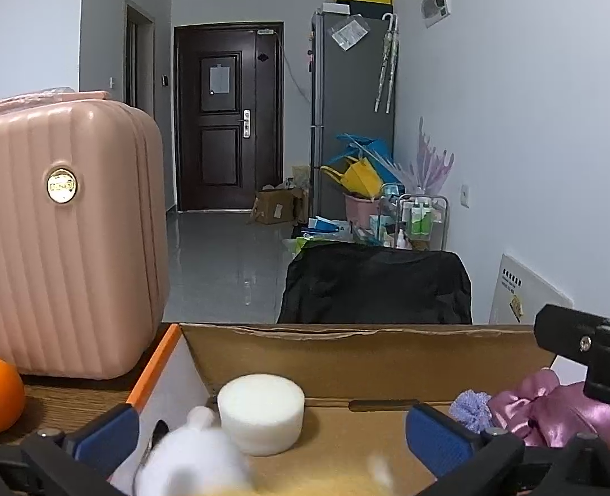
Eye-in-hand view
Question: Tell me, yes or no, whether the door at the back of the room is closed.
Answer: Yes, it's closed

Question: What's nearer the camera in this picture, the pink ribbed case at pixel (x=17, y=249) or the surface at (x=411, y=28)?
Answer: the pink ribbed case at pixel (x=17, y=249)

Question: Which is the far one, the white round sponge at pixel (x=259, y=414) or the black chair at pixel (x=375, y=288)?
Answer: the black chair

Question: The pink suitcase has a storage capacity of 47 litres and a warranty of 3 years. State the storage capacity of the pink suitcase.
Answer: 47 litres

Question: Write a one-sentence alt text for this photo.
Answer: A gripper reaches over an open cardboard box of small soft items beside a pink suitcase, with a dark front door in the background.

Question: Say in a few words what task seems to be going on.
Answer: Picking or placing items in a box

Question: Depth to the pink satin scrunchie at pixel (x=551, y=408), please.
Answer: 17.4 cm

